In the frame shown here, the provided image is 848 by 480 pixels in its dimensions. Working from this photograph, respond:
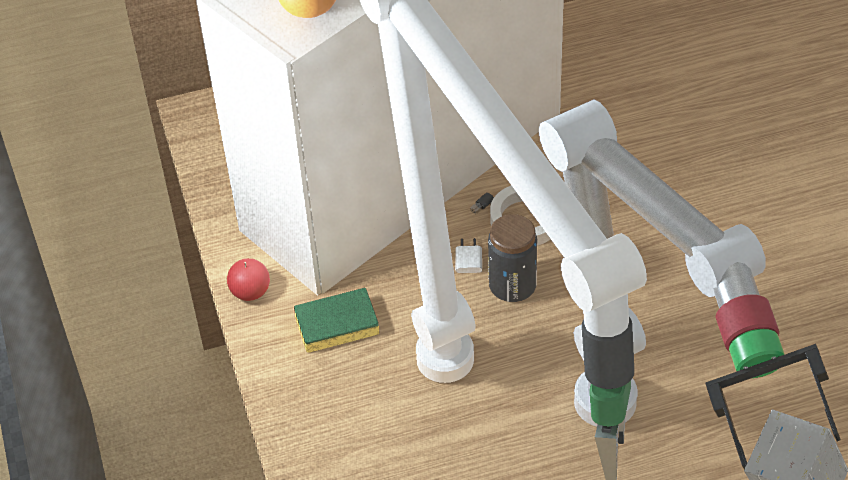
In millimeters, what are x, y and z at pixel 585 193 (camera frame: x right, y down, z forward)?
(200, -57, 2154)

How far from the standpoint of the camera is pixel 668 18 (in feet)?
9.609

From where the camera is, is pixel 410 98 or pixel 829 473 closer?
pixel 829 473

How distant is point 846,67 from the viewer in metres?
2.838

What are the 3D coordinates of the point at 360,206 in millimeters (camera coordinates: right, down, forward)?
(-92, -48, 2517)

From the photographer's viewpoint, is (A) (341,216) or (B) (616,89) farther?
(B) (616,89)

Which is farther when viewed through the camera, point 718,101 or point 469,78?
point 718,101

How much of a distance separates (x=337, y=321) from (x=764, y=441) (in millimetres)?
781

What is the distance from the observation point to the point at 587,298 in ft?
5.971

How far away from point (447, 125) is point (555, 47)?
231 millimetres

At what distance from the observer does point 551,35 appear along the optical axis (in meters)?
2.635

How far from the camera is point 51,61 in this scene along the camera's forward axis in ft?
13.340

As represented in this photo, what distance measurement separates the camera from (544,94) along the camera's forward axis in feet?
8.920

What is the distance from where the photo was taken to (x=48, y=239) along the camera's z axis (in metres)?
3.712

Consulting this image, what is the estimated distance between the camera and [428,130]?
7.134ft

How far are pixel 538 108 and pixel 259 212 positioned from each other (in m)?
0.483

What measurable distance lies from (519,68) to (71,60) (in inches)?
68.69
